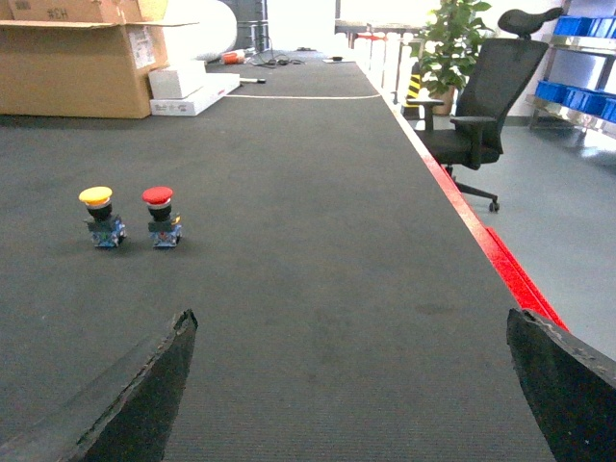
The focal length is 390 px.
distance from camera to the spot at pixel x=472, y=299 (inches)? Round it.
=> Approximately 18 inches
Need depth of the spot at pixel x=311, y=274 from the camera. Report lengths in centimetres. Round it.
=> Approximately 49 centimetres
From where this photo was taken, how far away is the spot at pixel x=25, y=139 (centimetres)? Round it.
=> Approximately 96 centimetres
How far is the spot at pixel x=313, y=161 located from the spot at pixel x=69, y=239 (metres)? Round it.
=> Approximately 0.49 metres
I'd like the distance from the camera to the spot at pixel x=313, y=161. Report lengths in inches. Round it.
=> Approximately 34 inches
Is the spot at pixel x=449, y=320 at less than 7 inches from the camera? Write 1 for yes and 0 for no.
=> 0
